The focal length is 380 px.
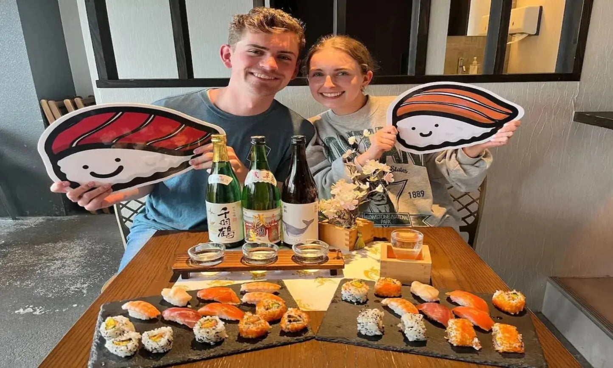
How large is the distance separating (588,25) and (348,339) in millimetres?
1658

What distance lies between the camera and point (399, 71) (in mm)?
4086

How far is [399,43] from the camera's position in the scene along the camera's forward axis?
3965 millimetres

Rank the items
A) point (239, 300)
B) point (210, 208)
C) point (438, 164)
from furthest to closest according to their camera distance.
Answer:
point (438, 164) > point (210, 208) > point (239, 300)

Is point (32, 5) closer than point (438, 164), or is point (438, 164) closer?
point (438, 164)

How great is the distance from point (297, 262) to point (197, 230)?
17.0 inches

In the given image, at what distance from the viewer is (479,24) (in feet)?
10.4

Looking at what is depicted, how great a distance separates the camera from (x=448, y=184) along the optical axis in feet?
4.97

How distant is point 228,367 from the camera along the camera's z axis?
620 mm

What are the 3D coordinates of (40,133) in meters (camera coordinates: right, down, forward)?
(-2.21, -0.42, 3.18)

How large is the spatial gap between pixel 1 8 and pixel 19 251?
1889 mm

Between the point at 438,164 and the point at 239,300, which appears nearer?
the point at 239,300

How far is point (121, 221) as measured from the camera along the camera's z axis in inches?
60.5

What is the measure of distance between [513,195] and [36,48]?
12.2 ft

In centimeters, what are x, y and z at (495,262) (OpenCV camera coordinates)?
(94, 39, 190)

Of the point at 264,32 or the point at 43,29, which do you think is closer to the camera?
the point at 264,32

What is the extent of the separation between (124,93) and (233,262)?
3.62 feet

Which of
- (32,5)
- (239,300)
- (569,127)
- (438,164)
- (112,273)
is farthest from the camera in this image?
(32,5)

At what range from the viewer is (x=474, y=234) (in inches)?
60.3

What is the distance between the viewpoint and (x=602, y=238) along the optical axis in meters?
1.81

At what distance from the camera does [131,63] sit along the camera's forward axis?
196 cm

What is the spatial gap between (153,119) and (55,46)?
3.23 m

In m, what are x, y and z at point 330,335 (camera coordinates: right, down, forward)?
(0.04, 0.27, 0.68)
